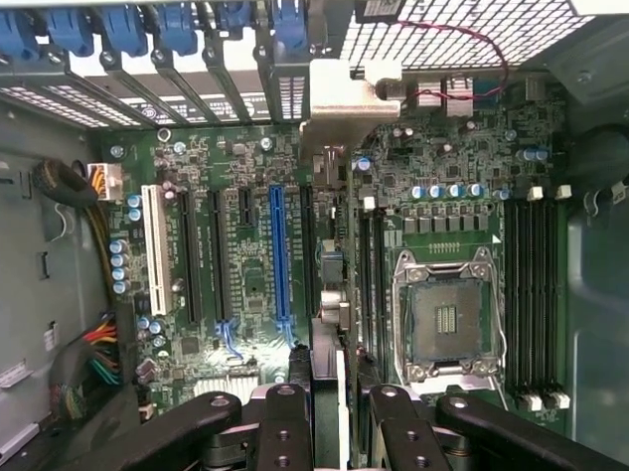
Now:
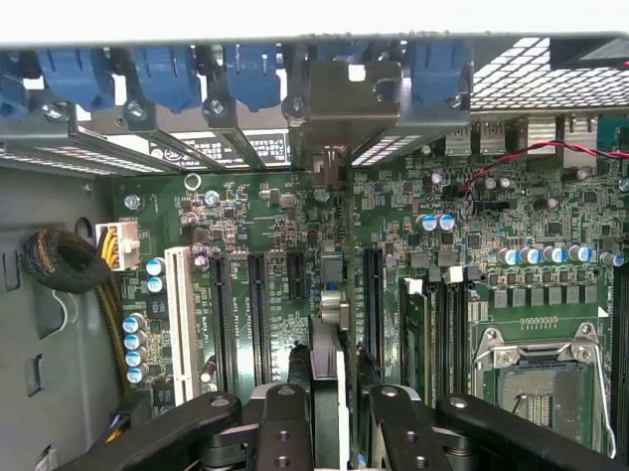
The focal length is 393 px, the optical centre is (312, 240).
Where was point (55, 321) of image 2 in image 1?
[56, 231]
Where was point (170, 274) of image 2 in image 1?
[146, 205]
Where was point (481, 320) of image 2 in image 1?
[397, 245]
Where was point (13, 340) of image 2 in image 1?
[27, 234]
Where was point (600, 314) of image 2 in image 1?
[494, 240]
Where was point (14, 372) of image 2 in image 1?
[28, 257]
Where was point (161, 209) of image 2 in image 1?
[139, 157]
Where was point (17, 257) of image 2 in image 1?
[29, 176]
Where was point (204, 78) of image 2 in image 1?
[150, 35]
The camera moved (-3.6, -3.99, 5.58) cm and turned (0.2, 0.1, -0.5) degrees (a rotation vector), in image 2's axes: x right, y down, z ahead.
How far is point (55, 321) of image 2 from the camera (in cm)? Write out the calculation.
Same point in image 1: (56, 231)
Lens distortion: small
With the camera's turn undone = (56, 231) rotated by (-0.2, -0.1, 0.5) degrees = (55, 230)
Shift in y = 230 − 321 = -91 px
Pixels from centre = 230 − 240 = -10 px
Depth = (focal length × move down − pixels from centre × move ahead) ÷ shift = (393 × (-3.99) − (-10) × 5.58) ÷ (-91) = (-1568.07 − (-55.8)) ÷ (-91) = -1512.27 ÷ (-91) = 16.6 cm
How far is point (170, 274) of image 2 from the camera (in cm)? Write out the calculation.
Same point in image 1: (146, 205)
Lens distortion: small
With the camera's turn undone = (146, 205) rotated by (-0.2, -0.1, 0.5) degrees = (146, 205)
Shift in y = 205 − 274 = -69 px
Pixels from centre = 205 − 240 = -35 px
Depth = (focal length × move down − pixels from centre × move ahead) ÷ shift = (393 × (-3.99) − (-35) × 5.58) ÷ (-69) = (-1568.07 − (-195.3)) ÷ (-69) = -1372.77 ÷ (-69) = 19.9 cm
